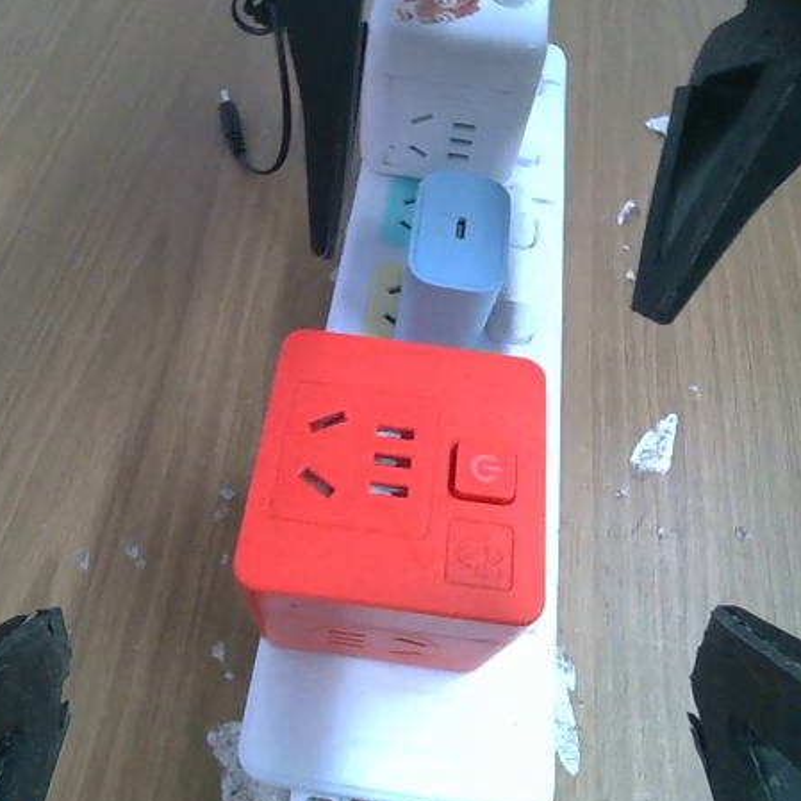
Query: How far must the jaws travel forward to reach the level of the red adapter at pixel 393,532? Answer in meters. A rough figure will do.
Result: 0.04 meters
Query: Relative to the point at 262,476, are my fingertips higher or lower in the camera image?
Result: lower
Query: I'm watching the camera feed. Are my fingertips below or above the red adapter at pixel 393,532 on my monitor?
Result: below
